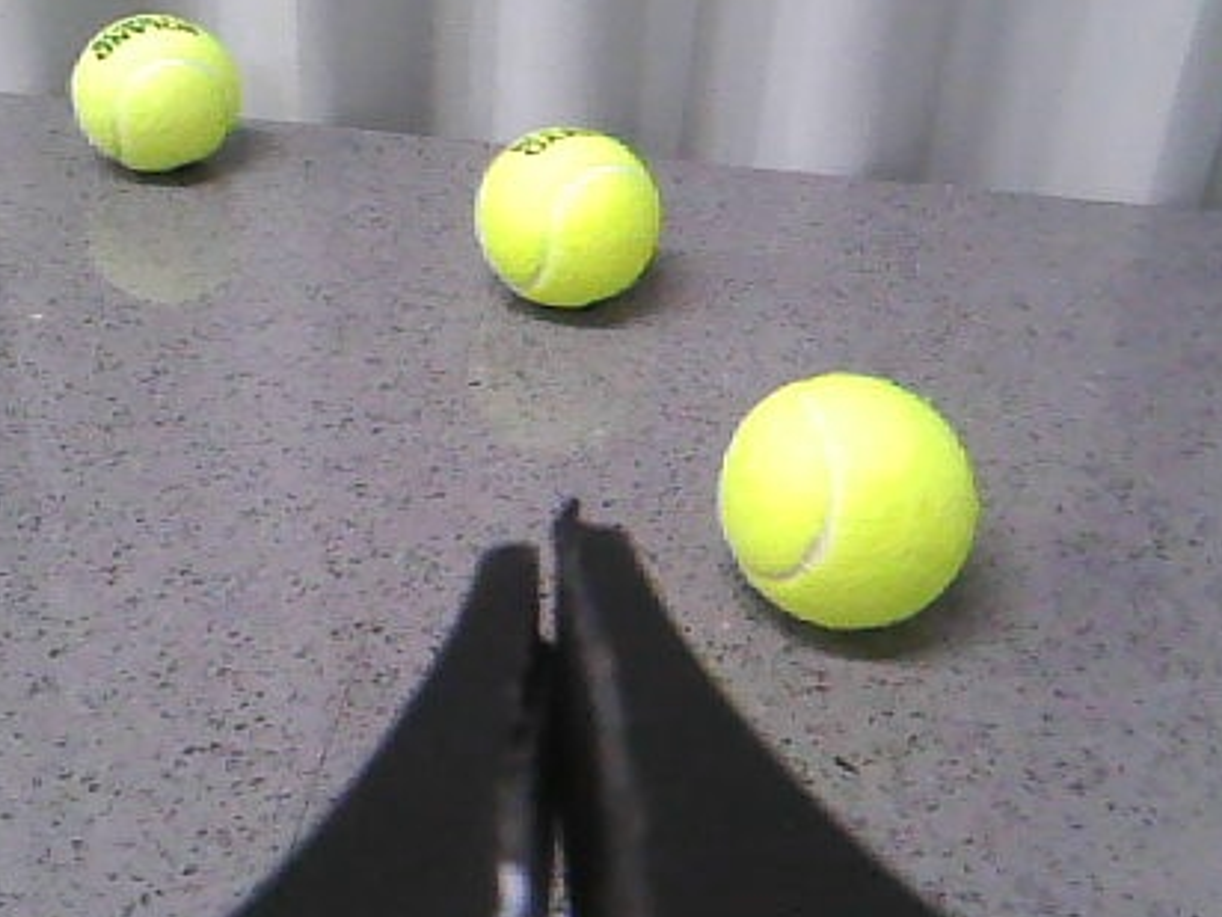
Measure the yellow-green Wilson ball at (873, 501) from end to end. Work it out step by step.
Real size ≈ 6.6 cm
Edges: (719, 501), (977, 501)
Size in pixels = 977 - 719 = 258 px
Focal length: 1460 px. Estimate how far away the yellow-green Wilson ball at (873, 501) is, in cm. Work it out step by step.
Depth = focal length × real size / size in pixels = 1460 × 6.6 / 258 = 37.3 cm
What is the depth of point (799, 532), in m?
0.368
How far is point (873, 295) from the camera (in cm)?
57.2
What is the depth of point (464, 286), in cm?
55.9
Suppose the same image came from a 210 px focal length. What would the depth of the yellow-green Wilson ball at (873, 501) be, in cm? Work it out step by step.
Depth = focal length × real size / size in pixels = 210 × 6.6 / 258 = 5.4 cm
